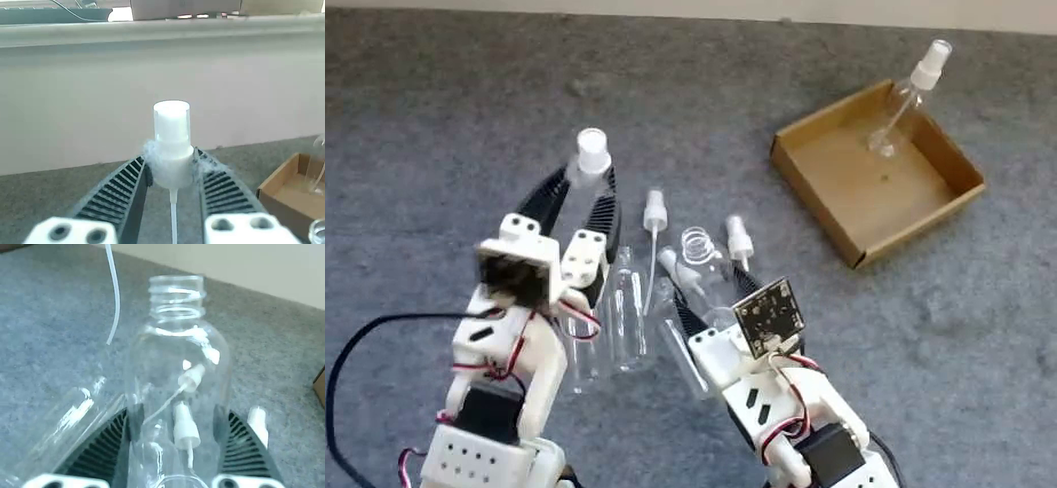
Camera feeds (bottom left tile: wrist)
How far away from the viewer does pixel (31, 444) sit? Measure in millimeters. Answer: Roughly 205 millimeters
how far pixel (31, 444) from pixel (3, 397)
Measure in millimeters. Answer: Roughly 73 millimeters
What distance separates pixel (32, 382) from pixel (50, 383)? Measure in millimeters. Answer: Roughly 20 millimeters
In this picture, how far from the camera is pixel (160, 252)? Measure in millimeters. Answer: Roughly 492 millimeters
